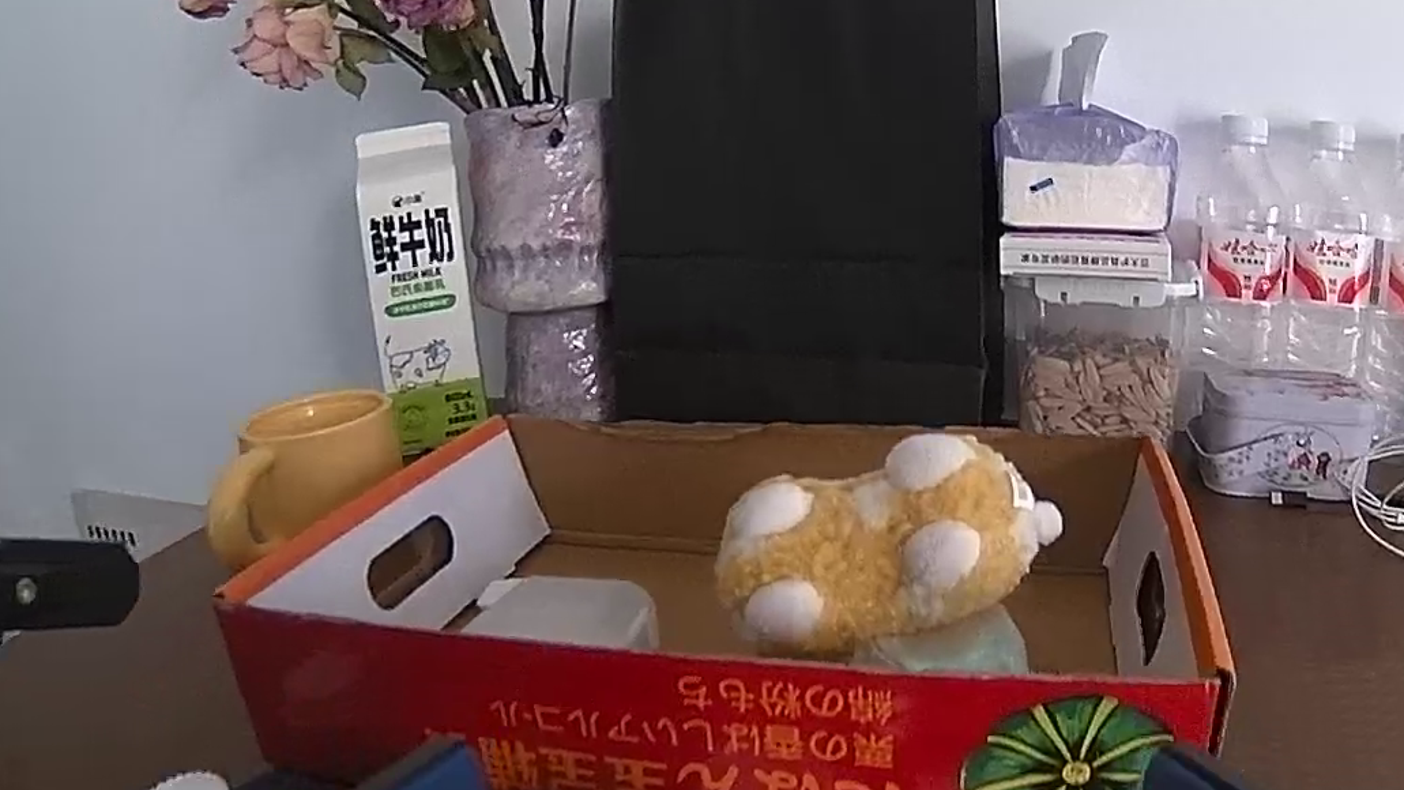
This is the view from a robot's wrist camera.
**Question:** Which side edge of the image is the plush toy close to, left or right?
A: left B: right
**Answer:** B

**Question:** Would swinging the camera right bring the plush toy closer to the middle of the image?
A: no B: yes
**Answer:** B

